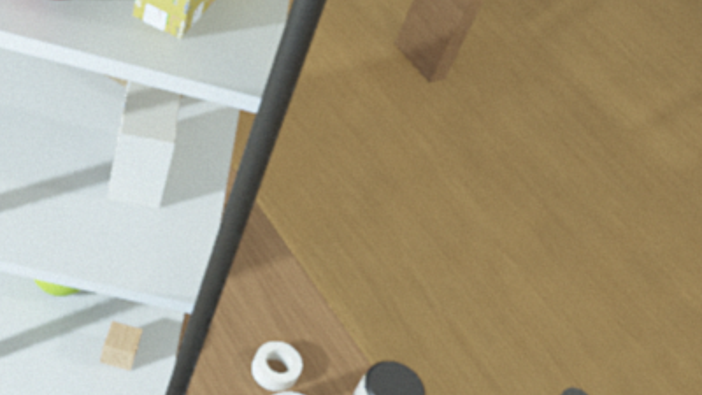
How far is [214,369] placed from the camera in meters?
1.071

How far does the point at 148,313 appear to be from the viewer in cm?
107.7

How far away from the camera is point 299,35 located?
1.960ft

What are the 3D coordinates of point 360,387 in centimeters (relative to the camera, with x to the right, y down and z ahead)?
(0.9, 19.4, 98.7)

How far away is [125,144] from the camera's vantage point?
2.654 feet

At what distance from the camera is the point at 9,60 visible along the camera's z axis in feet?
3.073

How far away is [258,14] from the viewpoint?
70.8 centimetres

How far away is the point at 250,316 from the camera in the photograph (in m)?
1.134

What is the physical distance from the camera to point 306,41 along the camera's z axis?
60.2 cm

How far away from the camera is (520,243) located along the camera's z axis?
8.211 feet
